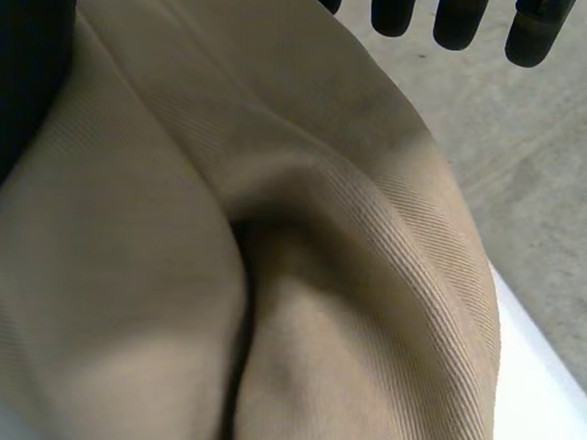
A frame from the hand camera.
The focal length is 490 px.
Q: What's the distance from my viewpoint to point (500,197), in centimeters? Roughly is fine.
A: 66 cm
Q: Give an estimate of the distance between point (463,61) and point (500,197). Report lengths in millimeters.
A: 208 mm
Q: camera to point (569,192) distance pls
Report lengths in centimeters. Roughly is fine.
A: 61 cm
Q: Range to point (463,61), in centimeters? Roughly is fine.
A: 70 cm
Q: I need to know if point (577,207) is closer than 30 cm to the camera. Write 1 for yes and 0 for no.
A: 0
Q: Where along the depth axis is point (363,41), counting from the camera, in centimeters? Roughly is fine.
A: 78 cm
